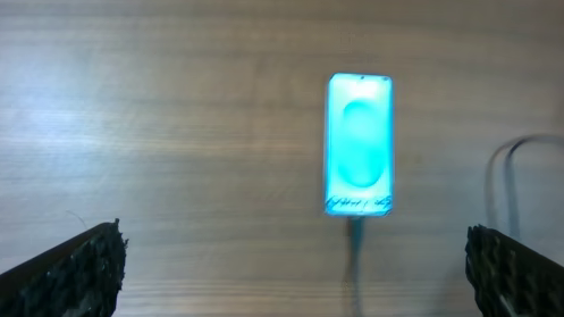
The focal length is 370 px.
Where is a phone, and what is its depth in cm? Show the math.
Pixel: (359, 138)
Edge pixels: (359, 74), (359, 215)
Apparent size = 215 − 74 = 141 px
Real size ≈ 14.8 cm
Distance from the camera = focal length × real size ÷ apparent size = 370 × 14.8 ÷ 141 = 38.8 cm
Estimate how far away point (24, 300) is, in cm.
6.2
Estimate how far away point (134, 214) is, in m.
0.350
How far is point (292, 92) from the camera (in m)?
0.392
